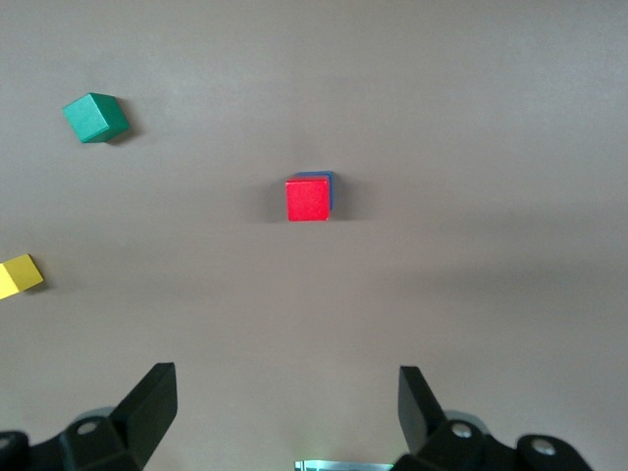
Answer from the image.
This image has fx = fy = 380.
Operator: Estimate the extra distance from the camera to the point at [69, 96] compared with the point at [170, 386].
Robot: Along the optical axis, the point at [69, 96] is offset behind the point at [170, 386] by 39.2cm.
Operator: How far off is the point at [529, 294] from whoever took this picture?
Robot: The distance between the lens and the point at [529, 294] is 55.9cm.
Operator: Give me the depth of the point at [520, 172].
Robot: The z-distance from the camera to the point at [520, 172] is 51.4cm.
